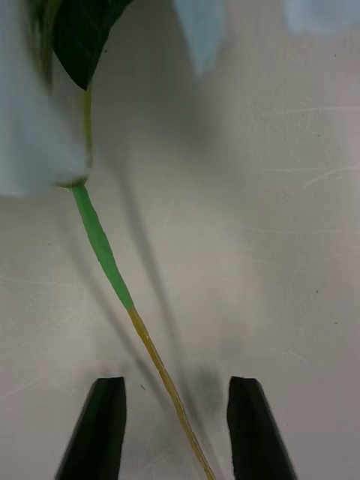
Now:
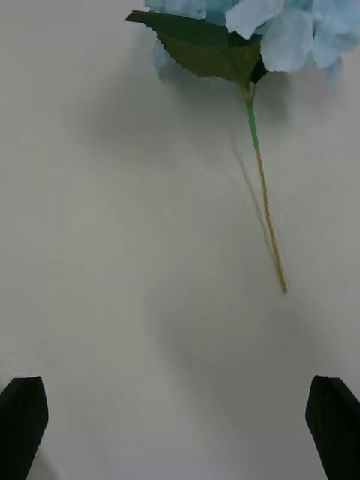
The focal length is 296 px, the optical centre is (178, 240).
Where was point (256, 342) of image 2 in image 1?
out of view
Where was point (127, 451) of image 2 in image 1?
out of view
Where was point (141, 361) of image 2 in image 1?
out of view
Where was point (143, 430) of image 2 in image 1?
out of view
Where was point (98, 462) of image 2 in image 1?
out of view
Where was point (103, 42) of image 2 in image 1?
out of view
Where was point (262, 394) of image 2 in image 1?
out of view
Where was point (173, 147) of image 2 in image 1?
out of view
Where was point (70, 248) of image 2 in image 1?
out of view
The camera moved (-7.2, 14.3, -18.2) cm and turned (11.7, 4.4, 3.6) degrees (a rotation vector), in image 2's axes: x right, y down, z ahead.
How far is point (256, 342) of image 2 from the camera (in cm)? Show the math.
Match in image 1: out of view, so can't triangulate
Estimated depth ≈ 27.1 cm
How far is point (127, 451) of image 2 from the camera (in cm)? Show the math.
Match in image 1: out of view, so can't triangulate
Estimated depth ≈ 24.3 cm
